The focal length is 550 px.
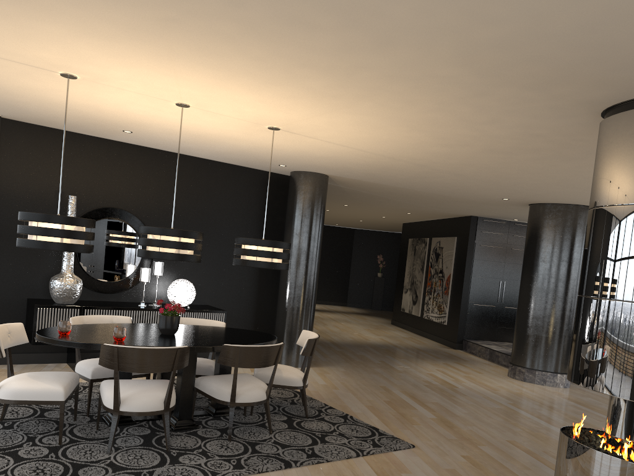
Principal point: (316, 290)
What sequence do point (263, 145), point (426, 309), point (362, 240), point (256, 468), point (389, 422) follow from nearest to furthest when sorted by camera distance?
point (256, 468)
point (389, 422)
point (263, 145)
point (426, 309)
point (362, 240)

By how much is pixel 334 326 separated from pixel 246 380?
324 inches

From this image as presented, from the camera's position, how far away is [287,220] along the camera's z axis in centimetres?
771

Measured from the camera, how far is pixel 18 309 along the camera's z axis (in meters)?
6.25

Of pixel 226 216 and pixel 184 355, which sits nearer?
pixel 184 355

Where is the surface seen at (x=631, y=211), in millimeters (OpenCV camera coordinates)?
(1929, -486, 3349)

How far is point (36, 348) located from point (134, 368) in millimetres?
3186

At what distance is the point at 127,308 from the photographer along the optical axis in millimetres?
6352

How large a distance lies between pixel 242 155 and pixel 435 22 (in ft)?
14.6

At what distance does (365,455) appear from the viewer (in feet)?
14.6

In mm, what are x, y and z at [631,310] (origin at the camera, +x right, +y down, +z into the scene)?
(1910, 120, 3315)

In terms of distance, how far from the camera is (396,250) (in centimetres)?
1894

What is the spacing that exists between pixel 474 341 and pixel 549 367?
287 cm

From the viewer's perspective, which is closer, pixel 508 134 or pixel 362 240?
pixel 508 134

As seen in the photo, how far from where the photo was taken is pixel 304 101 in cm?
419

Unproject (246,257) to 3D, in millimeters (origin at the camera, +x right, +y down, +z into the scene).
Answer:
(-653, -305, 5078)

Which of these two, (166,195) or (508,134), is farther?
(166,195)

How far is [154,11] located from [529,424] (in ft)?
17.4

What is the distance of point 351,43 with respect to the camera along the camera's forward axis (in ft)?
9.78

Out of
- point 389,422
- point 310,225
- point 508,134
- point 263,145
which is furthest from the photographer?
point 310,225

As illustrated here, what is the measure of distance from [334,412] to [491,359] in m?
5.44

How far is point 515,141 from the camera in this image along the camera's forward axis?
15.5 feet

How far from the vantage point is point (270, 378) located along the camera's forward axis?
16.9 feet
